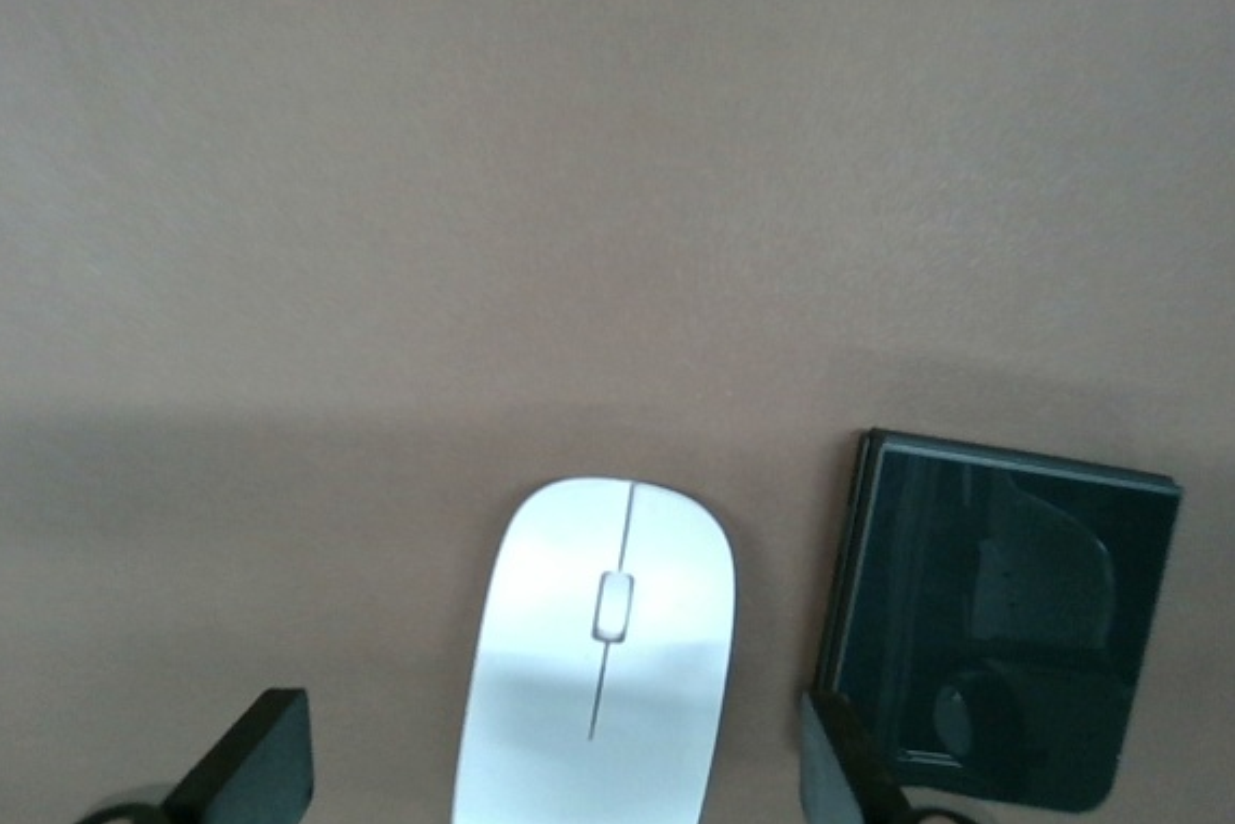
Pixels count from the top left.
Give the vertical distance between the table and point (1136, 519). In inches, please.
0.6
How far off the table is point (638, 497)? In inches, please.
0.6
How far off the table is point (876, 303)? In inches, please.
0.0
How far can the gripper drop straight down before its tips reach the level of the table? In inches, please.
1.6
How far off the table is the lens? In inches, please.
7.8
